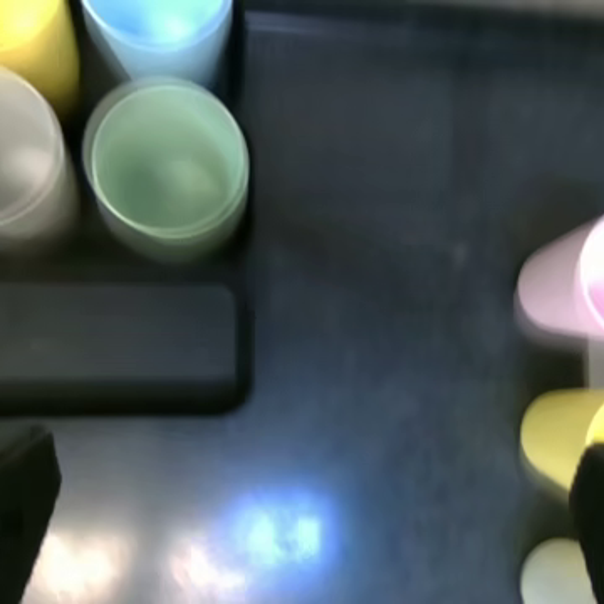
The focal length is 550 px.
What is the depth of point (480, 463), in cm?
36.0
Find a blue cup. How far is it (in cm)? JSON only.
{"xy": [156, 26], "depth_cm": 27.2}
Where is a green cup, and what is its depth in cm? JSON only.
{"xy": [166, 166], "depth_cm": 28.2}
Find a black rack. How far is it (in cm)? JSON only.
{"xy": [32, 343], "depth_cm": 32.1}
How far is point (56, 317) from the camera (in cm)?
32.5
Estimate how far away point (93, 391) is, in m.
0.32
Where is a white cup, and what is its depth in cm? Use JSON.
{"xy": [559, 576], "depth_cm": 33.4}
